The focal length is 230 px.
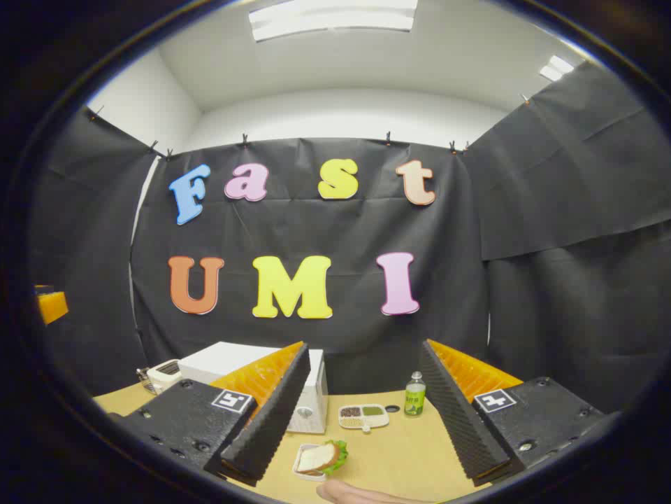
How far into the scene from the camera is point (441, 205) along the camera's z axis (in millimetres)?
985

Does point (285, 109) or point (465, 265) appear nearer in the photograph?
point (465, 265)

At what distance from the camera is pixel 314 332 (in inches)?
35.99

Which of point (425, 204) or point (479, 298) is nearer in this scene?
point (479, 298)

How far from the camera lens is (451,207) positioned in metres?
0.990

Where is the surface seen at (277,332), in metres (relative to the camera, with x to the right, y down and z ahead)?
(-0.265, 0.402, 0.919)

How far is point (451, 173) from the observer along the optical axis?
3.353 ft

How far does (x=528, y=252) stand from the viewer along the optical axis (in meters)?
0.599

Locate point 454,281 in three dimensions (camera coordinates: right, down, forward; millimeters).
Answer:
(542, 154, 909)

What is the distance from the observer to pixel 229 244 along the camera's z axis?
0.986 metres

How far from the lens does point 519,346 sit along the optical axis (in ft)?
1.910

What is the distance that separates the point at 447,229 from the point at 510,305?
1.647 ft

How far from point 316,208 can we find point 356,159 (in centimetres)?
37.6

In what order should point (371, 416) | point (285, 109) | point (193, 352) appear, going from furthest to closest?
1. point (285, 109)
2. point (193, 352)
3. point (371, 416)

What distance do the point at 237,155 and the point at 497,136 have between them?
1380 mm

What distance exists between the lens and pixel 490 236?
84.3 cm

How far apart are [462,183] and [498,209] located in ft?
1.016

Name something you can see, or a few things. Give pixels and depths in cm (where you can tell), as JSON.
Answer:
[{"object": "green bottle", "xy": [414, 396], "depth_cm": 51.6}, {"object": "microwave", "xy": [226, 360], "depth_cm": 57.9}, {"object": "small white dish", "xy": [301, 462]}]
